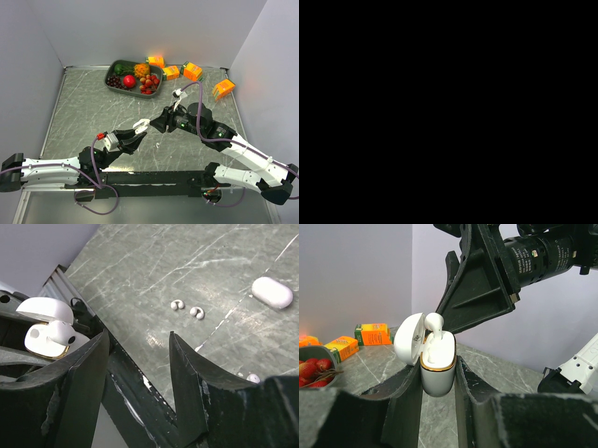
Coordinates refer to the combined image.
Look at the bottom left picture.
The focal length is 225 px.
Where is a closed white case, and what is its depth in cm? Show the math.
Pixel: (272, 293)
Opposite edges: (254, 282), (289, 303)
Apparent size = √((289 - 254)² + (303 - 282)²) = 41 px
Physical size ≈ 6.6 cm
Depth = focal length · physical size / apparent size = 225 · 6.6 / 41 = 36.2 cm
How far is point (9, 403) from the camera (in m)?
0.047
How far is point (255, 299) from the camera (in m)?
0.404
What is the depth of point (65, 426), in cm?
7.2
